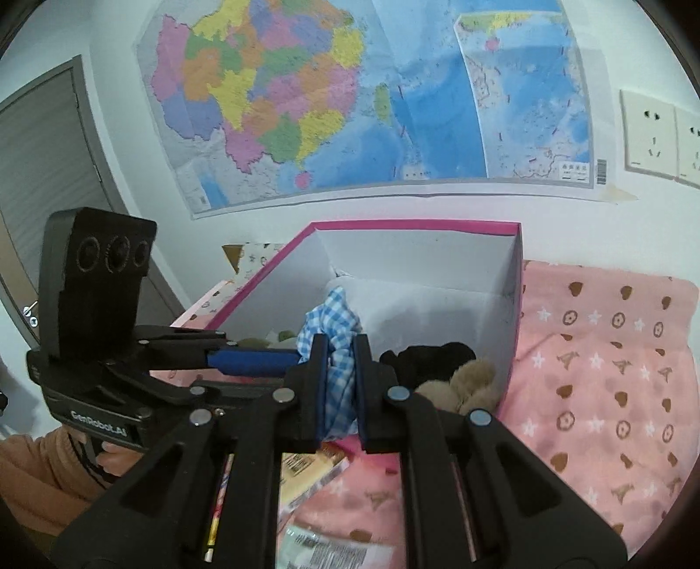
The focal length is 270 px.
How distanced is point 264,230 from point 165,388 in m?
0.50

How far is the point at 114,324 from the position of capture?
0.12 metres

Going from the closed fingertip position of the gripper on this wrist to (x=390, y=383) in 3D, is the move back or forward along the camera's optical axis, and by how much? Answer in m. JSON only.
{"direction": "back", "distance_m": 0.041}

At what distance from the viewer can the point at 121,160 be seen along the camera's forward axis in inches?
36.98

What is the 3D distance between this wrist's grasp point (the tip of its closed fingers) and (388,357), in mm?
143

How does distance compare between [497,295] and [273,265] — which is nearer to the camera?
[497,295]

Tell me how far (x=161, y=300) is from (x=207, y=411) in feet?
5.21

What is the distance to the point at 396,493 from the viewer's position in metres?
0.17

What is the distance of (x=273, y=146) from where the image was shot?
40.0 cm

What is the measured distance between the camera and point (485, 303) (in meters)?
0.30

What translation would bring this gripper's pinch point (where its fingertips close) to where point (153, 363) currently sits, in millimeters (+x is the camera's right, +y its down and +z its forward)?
(-123, 21, 9)

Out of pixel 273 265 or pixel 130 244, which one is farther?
pixel 273 265

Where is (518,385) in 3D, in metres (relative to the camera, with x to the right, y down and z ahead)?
(0.177, 0.109, 0.208)

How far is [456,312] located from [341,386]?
247 mm

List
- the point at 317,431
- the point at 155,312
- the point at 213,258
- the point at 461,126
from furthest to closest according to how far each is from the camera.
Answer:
the point at 155,312 → the point at 213,258 → the point at 461,126 → the point at 317,431

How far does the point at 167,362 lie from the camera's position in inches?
5.62

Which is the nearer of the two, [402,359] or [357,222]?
[402,359]

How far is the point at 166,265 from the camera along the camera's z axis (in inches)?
51.70

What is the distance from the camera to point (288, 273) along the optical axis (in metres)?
0.38

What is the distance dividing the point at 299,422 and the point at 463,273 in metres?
0.30

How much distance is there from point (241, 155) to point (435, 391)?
491 mm

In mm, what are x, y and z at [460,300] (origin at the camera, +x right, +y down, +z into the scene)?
(152, 32, 318)

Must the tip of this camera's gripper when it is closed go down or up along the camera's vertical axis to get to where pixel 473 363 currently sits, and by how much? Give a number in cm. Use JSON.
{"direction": "down", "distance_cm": 3.0}

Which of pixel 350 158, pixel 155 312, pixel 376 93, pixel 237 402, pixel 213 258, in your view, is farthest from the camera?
pixel 155 312

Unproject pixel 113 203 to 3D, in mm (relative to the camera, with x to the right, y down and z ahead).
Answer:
(-1195, -378, 1011)

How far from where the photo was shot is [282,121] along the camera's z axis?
358mm

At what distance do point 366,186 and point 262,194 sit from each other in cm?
23.0
